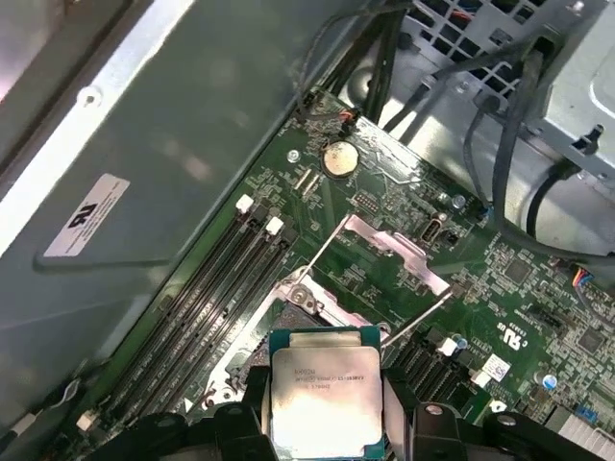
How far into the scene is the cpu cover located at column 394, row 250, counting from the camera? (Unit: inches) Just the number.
8.7
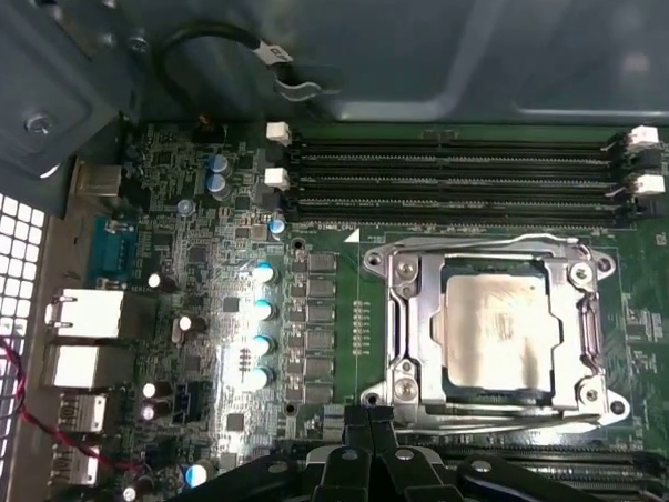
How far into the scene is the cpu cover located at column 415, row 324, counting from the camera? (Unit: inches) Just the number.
6.7
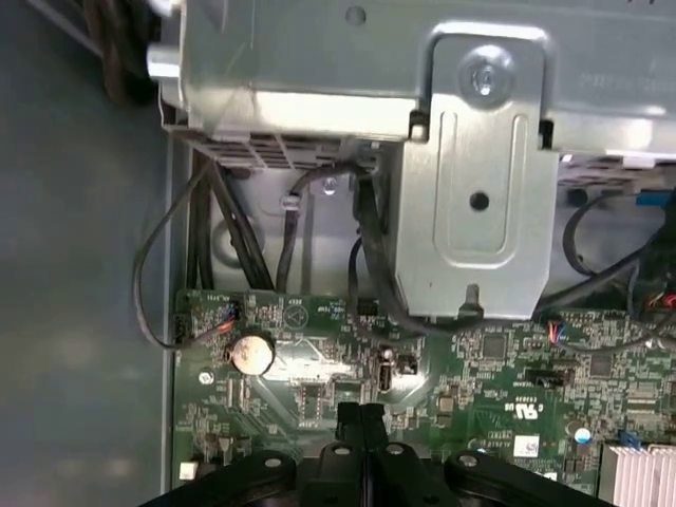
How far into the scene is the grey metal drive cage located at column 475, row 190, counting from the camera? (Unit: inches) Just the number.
5.0
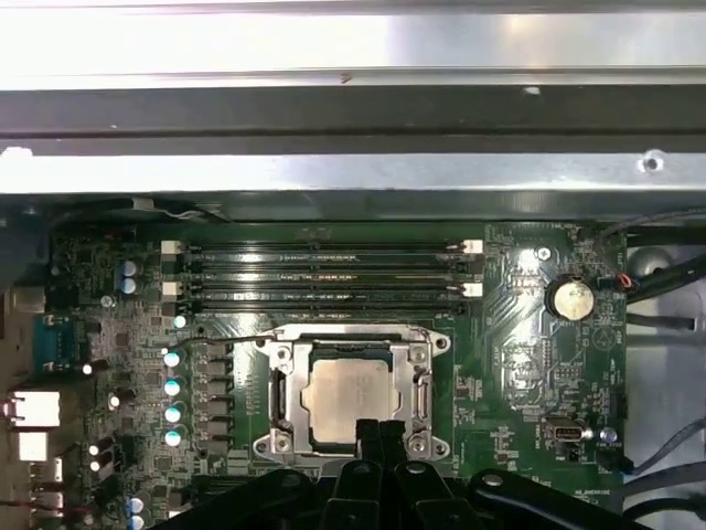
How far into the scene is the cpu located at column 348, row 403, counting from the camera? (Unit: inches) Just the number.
8.7
